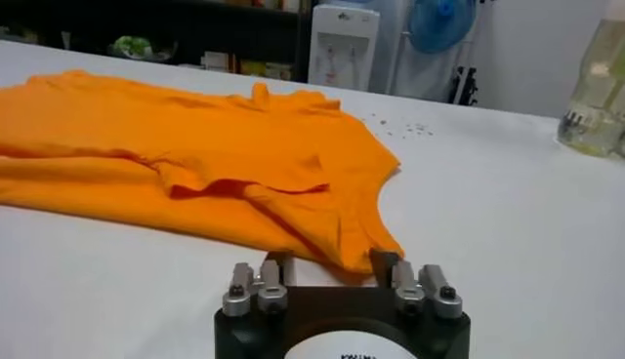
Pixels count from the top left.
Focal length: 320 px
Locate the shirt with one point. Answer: (243, 166)
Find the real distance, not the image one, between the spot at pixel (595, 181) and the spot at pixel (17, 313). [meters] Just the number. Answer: 0.536
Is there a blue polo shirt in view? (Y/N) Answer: N
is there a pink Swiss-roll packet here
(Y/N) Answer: N
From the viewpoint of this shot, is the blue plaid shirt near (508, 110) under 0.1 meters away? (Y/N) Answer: No blue plaid shirt in this image
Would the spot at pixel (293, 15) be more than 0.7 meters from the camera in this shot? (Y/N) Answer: Y
